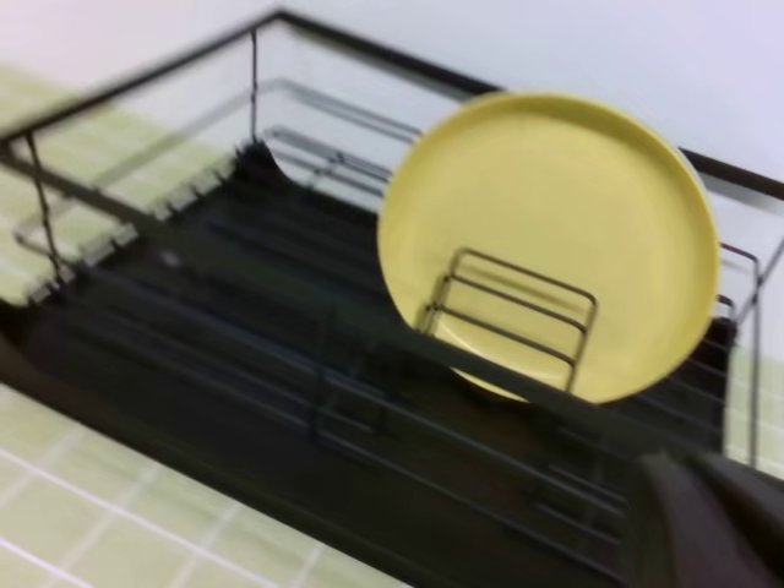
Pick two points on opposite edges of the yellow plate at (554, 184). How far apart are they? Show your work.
Real size ≈ 18.7 cm
Edges: (398, 170), (713, 302)
Size in the image = √((713 - 398)² + (302 - 170)²) = 342 px
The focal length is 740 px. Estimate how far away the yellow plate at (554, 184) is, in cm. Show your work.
Distance from the camera = focal length · real size / size in the image = 740 · 18.7 / 342 = 40.5 cm
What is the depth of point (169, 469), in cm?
39.0
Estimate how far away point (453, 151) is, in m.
0.42
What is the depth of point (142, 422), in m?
0.40
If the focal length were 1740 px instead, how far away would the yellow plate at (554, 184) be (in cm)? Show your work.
Distance from the camera = focal length · real size / size in the image = 1740 · 18.7 / 342 = 95.1 cm
